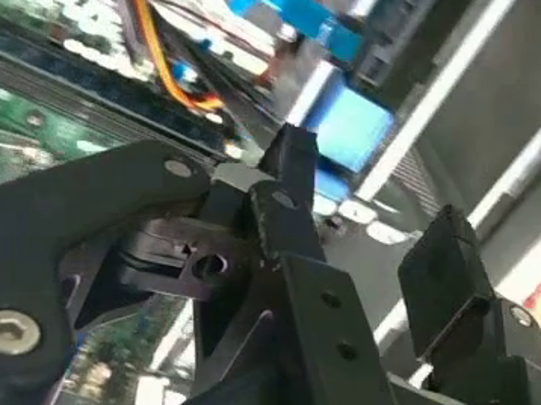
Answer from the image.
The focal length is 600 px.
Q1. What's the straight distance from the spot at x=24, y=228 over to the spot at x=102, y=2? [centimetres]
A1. I'd say 27.9 centimetres.

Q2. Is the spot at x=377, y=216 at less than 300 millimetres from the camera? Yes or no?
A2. Yes

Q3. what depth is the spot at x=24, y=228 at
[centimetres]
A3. 8.0 centimetres.

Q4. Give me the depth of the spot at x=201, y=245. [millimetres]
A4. Close to 104 millimetres.

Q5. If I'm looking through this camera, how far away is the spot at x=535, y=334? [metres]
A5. I'd say 0.112 metres.

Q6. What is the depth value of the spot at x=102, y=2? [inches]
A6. It's 13.0 inches away.

